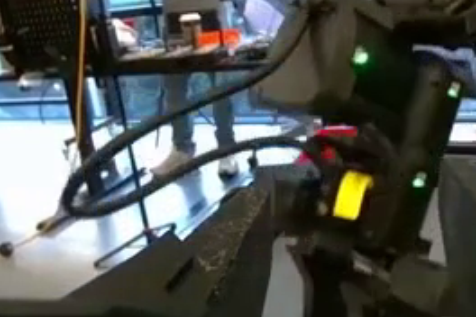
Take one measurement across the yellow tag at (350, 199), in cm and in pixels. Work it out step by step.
Physical size ≈ 2.6 cm
Opposite edges: (344, 218), (359, 173)
Size in the image = √((359 - 344)² + (218 - 173)²) = 47 px
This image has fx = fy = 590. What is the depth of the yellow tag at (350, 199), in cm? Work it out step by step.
Depth = focal length × physical size / size in the image = 590 × 2.6 / 47 = 32.6 cm
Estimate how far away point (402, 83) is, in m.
0.337
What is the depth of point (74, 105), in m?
2.632
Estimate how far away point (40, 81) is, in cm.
246.9
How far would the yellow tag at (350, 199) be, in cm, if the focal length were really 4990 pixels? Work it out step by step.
Depth = focal length × physical size / size in the image = 4990 × 2.6 / 47 = 276.0 cm
